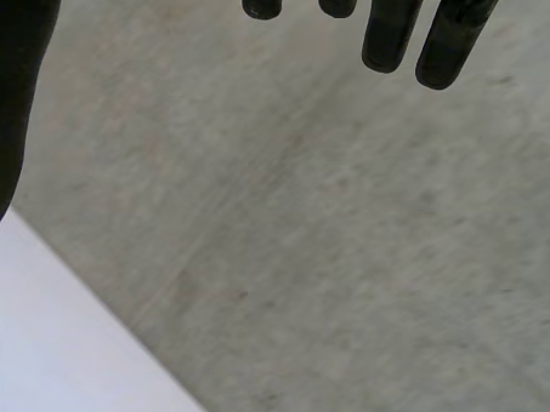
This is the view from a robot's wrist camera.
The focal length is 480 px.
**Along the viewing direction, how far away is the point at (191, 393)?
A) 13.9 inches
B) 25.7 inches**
B

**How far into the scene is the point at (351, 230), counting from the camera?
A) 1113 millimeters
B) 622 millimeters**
B

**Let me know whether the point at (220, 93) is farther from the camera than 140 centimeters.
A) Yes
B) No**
B

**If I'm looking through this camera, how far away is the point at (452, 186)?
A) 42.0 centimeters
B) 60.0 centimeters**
B

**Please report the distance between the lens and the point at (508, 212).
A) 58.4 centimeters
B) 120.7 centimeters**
A

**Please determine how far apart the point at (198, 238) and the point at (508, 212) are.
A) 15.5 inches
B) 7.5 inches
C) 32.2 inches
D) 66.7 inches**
A

